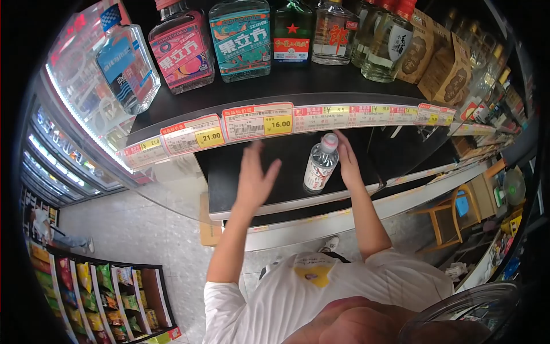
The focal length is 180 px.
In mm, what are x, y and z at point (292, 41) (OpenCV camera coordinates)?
(5, -176, 177)

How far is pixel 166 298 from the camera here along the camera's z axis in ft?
3.94

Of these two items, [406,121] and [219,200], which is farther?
[219,200]

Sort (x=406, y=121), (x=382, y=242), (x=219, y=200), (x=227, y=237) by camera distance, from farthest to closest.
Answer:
(x=219, y=200) → (x=382, y=242) → (x=227, y=237) → (x=406, y=121)

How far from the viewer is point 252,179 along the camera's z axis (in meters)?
0.38

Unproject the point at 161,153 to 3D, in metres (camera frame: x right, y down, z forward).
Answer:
(-0.146, -0.027, 0.161)

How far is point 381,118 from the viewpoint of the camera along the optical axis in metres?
0.19

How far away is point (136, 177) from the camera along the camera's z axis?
161.5 centimetres

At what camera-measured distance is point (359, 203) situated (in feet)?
1.37

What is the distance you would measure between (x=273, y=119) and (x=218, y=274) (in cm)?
39.0

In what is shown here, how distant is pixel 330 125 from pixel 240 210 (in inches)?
10.80

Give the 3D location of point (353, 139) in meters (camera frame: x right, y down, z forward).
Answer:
(0.228, -0.135, 0.584)

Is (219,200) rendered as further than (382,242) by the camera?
Yes

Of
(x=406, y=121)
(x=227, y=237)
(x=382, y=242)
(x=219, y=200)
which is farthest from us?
(x=219, y=200)

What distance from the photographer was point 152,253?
4.578 feet

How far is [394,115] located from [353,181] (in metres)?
0.25

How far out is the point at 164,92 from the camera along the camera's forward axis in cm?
20.1

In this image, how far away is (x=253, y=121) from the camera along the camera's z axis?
16.7 cm

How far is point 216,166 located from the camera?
530 millimetres

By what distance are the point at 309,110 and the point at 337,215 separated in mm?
720

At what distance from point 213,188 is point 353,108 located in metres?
0.47

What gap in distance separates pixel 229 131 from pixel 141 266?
7.080 ft
